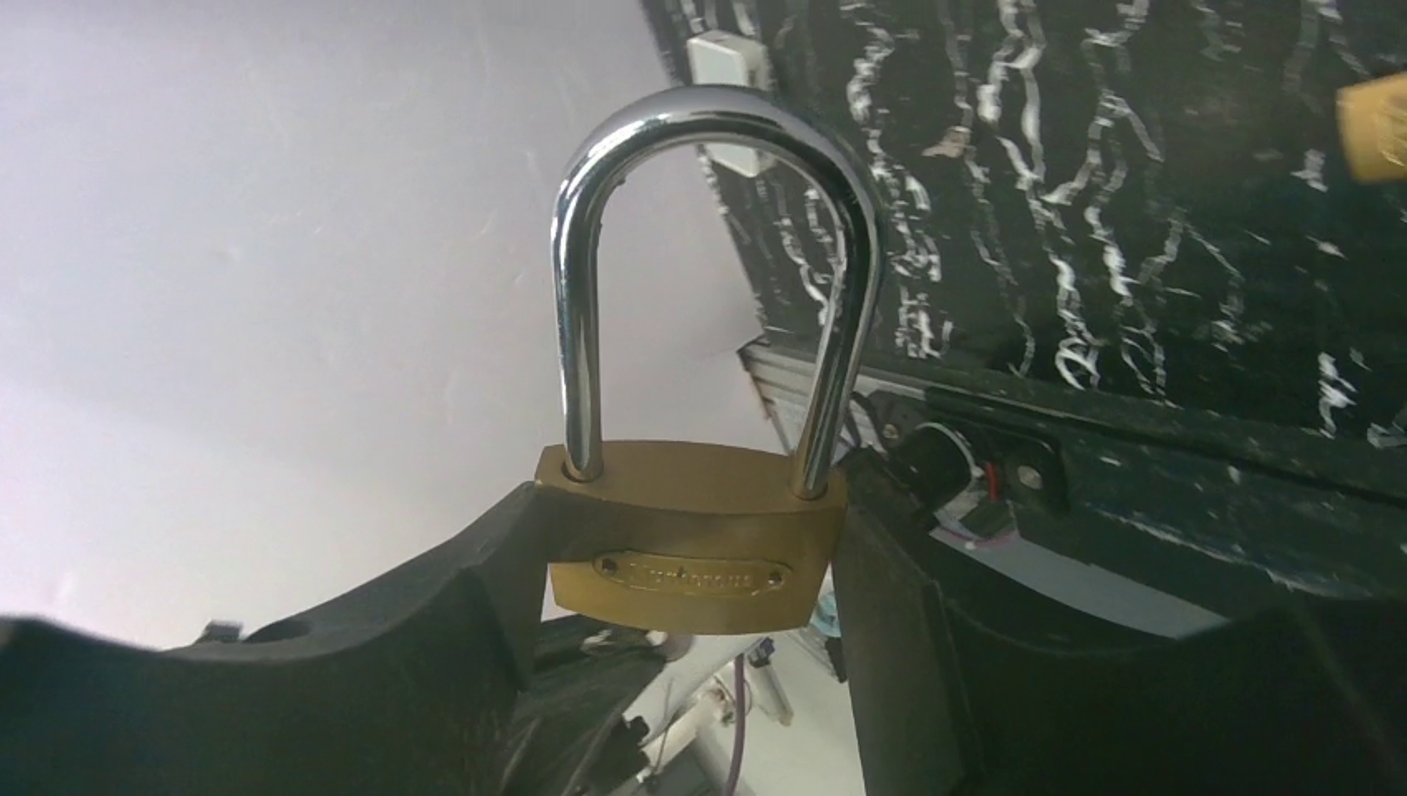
0.8 in wide hole, the padlock pass or not
=> no
ok so the padlock and the shackle, which one is further away from the camera in this shot
=> the padlock
